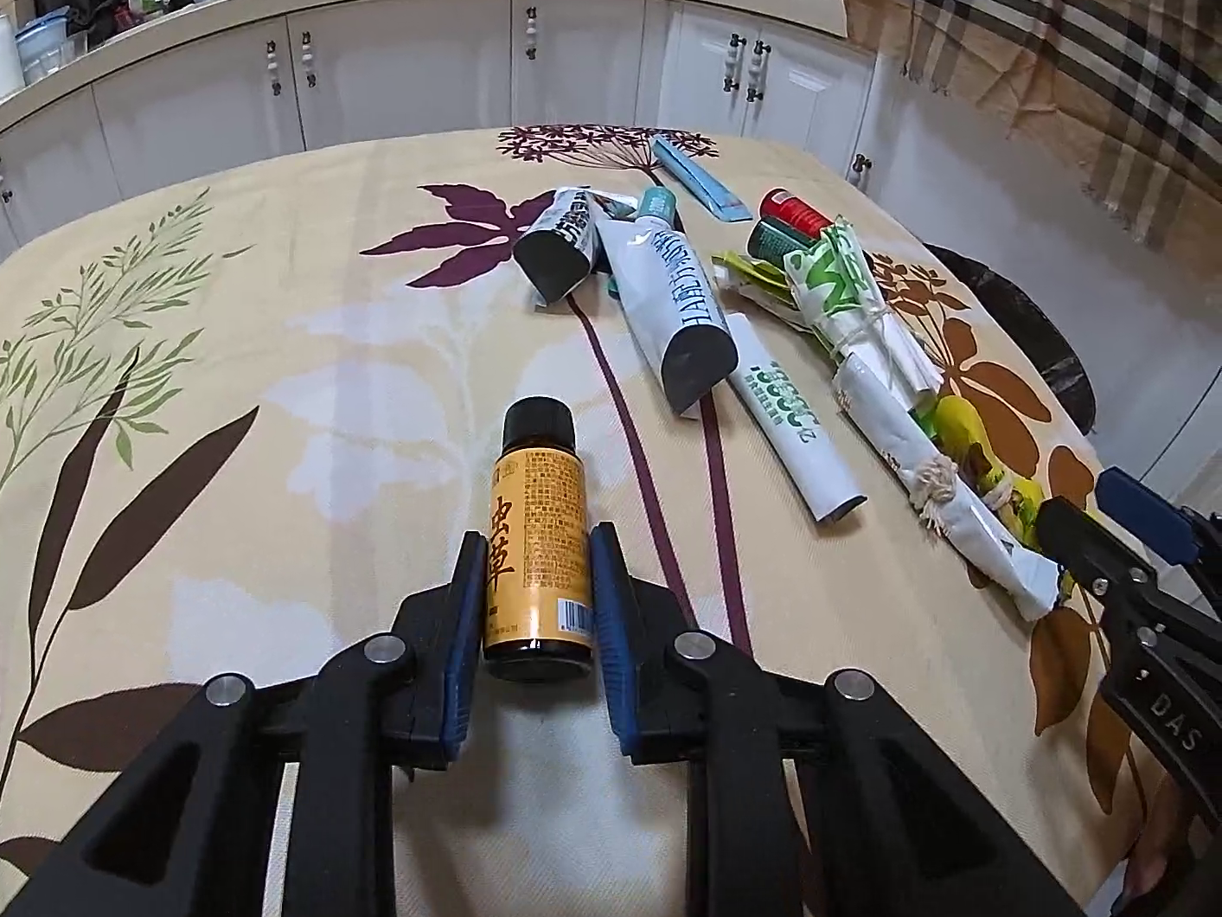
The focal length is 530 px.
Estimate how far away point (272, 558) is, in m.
0.129
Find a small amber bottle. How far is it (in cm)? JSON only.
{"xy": [537, 637], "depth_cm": 9.2}
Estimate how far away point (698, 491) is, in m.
0.149
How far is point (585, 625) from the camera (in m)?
0.097
